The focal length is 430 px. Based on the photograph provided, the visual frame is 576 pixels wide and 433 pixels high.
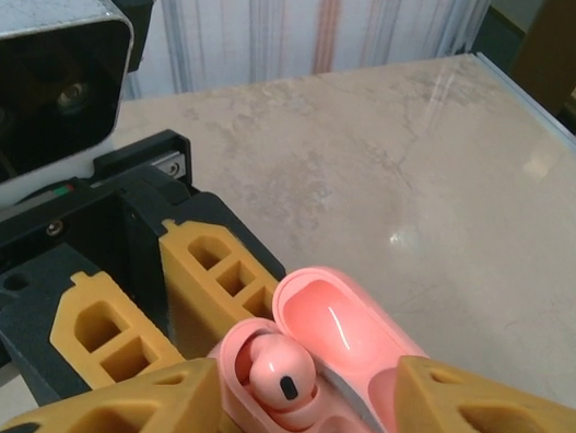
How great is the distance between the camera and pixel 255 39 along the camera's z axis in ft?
2.078

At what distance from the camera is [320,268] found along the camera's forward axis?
10.4 centimetres

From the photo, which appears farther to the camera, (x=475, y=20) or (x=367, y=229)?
(x=475, y=20)

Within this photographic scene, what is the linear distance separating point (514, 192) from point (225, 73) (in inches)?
17.25

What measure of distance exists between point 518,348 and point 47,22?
0.418 meters

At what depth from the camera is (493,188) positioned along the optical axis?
19.87 inches

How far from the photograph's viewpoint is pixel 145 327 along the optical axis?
0.356ft

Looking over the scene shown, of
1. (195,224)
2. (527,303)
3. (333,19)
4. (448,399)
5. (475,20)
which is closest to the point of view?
(448,399)

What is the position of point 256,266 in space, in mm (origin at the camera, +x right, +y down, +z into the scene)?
(-10, 15, 131)

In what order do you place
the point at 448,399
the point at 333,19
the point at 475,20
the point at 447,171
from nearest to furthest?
the point at 448,399, the point at 447,171, the point at 333,19, the point at 475,20

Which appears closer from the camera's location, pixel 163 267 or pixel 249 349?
pixel 249 349

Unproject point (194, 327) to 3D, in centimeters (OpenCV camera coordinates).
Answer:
(-3.0, 3.5, 13.7)

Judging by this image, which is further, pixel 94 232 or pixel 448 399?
pixel 94 232

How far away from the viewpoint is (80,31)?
0.082 metres

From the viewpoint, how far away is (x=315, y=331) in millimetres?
107

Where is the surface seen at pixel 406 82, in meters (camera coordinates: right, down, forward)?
(0.176, -0.199, 0.635)

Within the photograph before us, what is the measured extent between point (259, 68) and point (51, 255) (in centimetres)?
60.6

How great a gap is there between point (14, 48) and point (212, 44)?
1.920ft

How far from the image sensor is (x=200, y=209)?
0.137 metres

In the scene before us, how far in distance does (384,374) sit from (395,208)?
38.9 centimetres

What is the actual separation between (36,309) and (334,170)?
42.7cm

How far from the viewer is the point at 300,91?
60.2 cm

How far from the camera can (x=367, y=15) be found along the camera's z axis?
2.182ft
